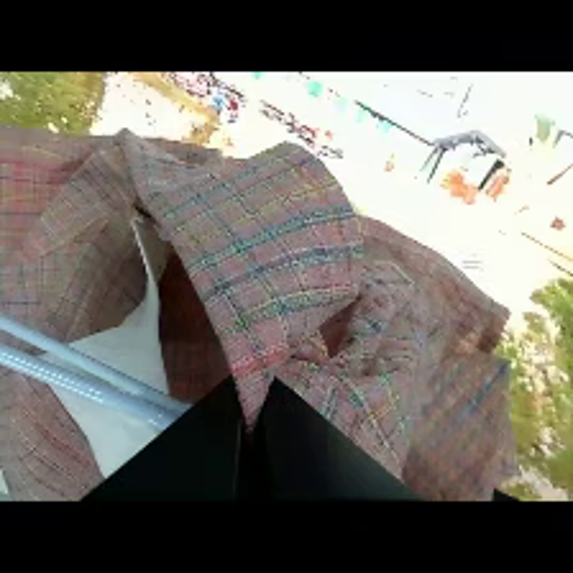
Seen from the camera, point (390, 216) lies at a depth of 417 millimeters.
As far as I can tell, point (413, 134) is 415 millimeters from the camera.
The distance between the lens and point (211, 131) is 427 millimeters.
The depth of point (313, 136) is 421 millimeters.
